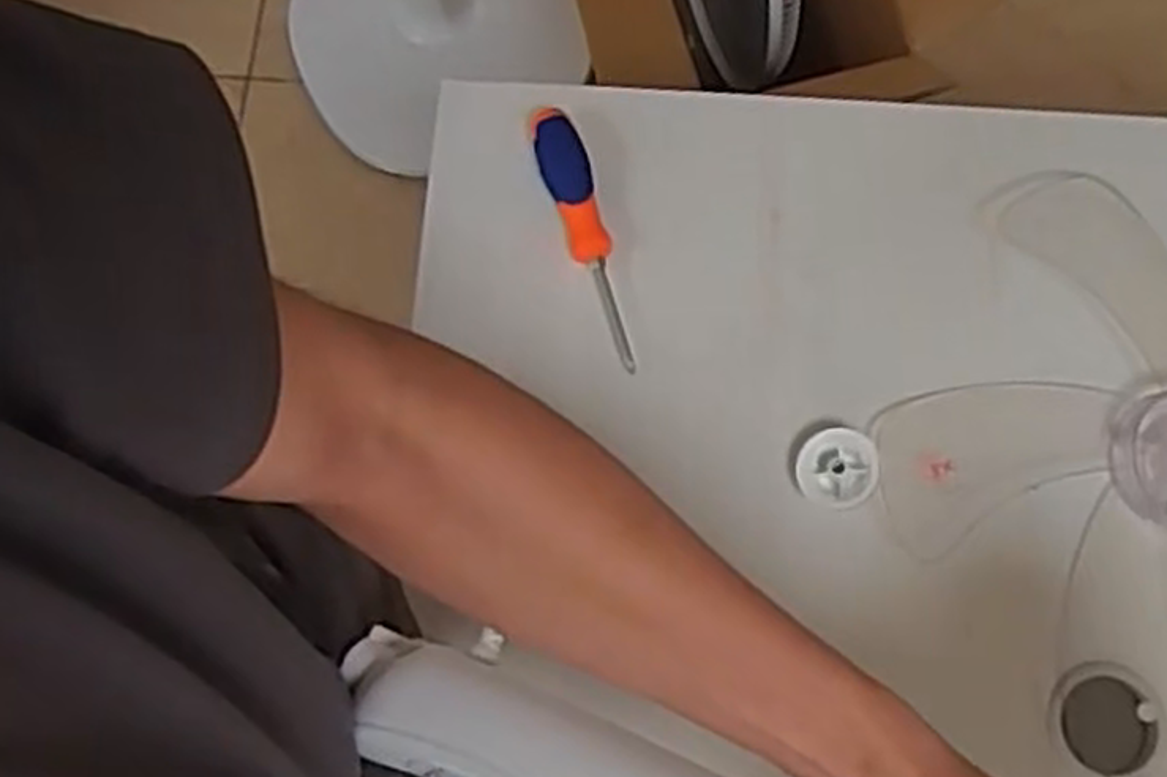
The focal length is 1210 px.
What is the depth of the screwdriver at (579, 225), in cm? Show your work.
Opposite edges: (540, 110), (634, 371)
Physical span parallel to the image plane ≈ 18.2 cm
Span in the image = √((634 − 540)² + (371 − 110)²) = 277 px
Depth = focal length × physical span ÷ span in the image = 1210 × 18.2 ÷ 277 = 79.5 cm
